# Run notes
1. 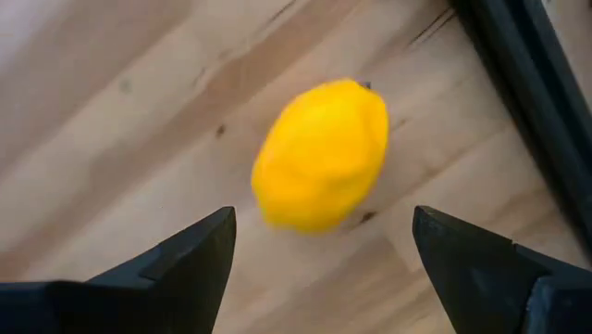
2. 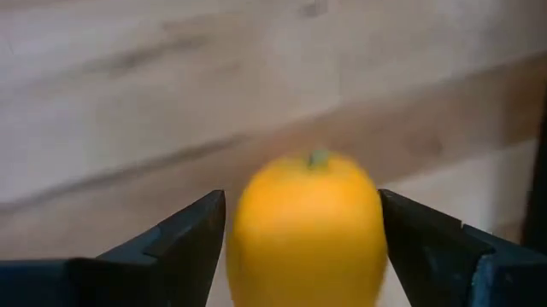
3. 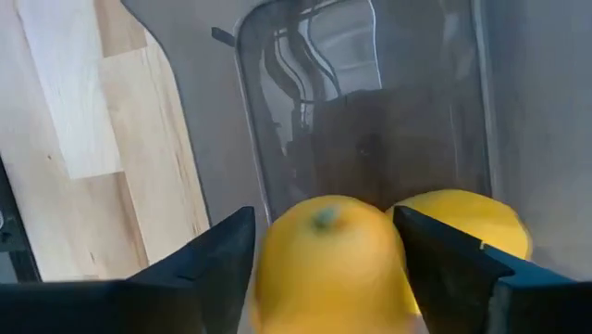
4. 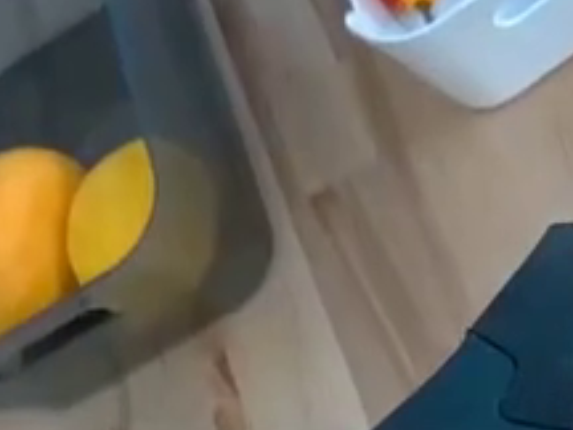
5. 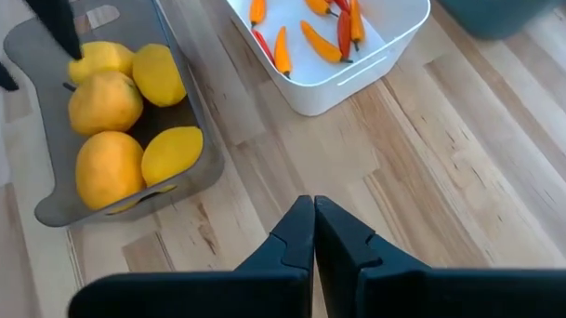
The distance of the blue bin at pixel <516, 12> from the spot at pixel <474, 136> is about 11 cm.
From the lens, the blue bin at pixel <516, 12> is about 26 cm away.
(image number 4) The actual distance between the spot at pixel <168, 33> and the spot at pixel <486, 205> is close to 15 cm.
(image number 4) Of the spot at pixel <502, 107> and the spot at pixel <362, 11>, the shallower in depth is the spot at pixel <362, 11>.
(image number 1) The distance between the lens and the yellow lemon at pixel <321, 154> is 11 cm.
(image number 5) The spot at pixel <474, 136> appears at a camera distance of 29 cm.
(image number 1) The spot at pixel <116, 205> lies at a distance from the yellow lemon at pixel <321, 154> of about 12 cm.
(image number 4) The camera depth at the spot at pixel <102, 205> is 35 cm.
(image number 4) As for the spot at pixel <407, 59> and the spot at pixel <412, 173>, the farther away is the spot at pixel <412, 173>.
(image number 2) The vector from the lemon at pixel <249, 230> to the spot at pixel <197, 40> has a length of 7 cm.
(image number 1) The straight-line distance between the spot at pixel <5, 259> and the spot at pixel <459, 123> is 26 cm.
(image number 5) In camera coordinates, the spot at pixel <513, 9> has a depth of 26 cm.
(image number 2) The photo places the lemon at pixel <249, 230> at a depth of 9 cm.
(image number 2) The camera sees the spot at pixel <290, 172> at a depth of 9 cm.
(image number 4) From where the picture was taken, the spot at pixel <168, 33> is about 37 cm away.
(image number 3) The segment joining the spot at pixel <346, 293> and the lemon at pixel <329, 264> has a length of 1 cm.
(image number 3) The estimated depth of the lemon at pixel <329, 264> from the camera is 9 cm.
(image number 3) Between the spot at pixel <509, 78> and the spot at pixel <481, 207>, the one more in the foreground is the spot at pixel <481, 207>.
